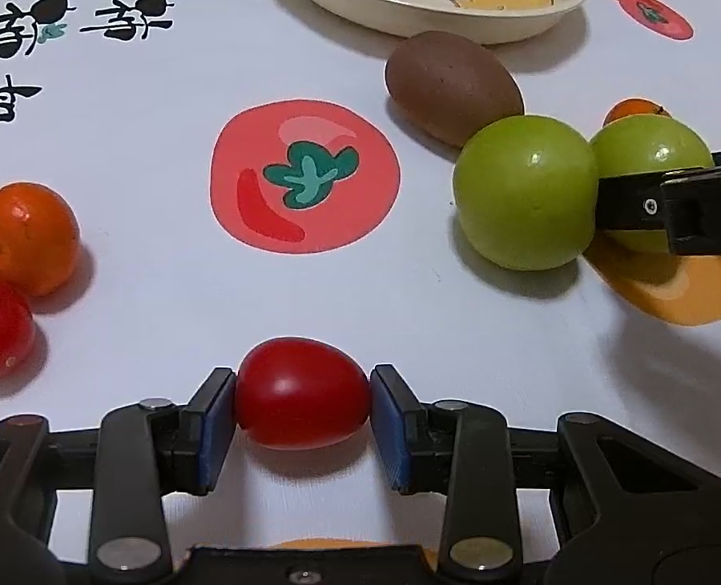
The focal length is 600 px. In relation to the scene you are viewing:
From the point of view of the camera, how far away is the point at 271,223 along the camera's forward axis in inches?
8.51

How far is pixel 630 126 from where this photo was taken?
0.671ft

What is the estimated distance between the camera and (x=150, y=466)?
0.083 m

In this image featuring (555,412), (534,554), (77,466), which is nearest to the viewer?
(77,466)

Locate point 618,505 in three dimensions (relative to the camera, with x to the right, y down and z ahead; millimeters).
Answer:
(35, 29, 72)

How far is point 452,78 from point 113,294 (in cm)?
15.4

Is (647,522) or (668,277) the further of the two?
(668,277)

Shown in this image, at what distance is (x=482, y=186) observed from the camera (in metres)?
0.191

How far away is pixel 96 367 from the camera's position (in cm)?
17.6

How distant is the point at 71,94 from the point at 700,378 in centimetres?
29.7

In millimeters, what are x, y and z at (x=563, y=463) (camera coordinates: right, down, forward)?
(35, 30, 96)

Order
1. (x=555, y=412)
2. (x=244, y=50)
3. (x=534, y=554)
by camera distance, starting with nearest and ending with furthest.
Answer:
(x=534, y=554), (x=555, y=412), (x=244, y=50)

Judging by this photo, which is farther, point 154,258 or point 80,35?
point 80,35

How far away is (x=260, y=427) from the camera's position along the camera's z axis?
0.456 ft

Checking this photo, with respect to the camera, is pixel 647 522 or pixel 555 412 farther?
pixel 555 412

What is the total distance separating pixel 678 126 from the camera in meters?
0.202

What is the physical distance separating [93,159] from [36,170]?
0.085ft

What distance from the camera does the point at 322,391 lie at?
140 millimetres

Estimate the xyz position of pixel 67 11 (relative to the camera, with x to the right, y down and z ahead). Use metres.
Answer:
(-0.170, -0.164, 0.291)

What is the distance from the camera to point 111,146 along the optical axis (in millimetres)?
232

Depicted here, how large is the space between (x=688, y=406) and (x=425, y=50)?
0.174 metres

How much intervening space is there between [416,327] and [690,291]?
0.392ft

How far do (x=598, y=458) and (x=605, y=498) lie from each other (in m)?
0.013
